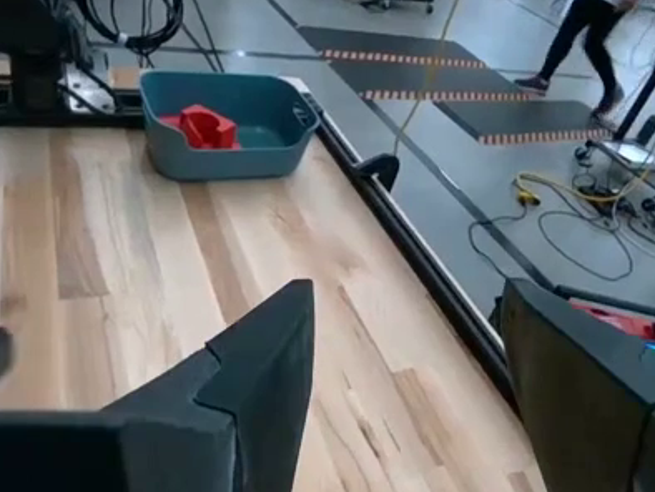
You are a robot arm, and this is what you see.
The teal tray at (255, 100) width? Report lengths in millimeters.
I'd estimate 212 mm.

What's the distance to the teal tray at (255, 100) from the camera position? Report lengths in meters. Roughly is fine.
Approximately 0.76 m.

